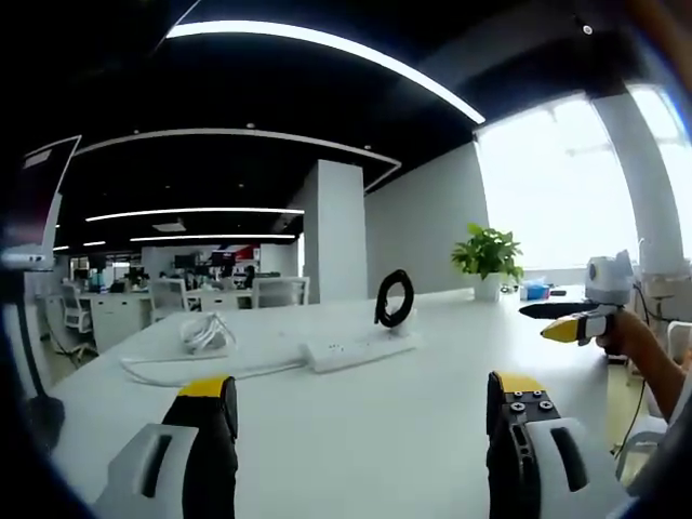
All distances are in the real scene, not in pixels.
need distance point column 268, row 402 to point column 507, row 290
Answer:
Approx. 138.1 centimeters.
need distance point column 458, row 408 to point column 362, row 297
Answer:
Approx. 296.8 centimeters.
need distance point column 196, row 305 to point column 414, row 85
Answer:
Approx. 321.6 centimeters.
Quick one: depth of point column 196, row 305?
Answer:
Approx. 197.9 centimeters.
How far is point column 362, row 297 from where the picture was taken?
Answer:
Approx. 315.0 centimeters.
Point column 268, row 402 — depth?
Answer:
Approx. 21.5 centimeters.
